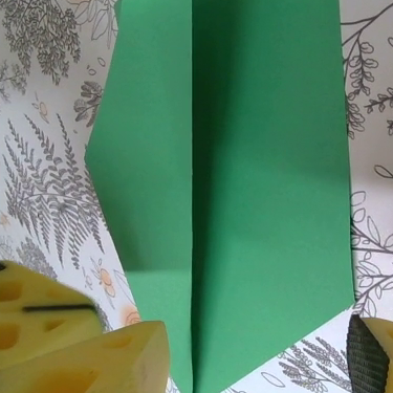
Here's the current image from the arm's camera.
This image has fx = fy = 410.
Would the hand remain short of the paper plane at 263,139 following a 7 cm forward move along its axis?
no
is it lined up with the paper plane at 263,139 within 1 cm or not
no
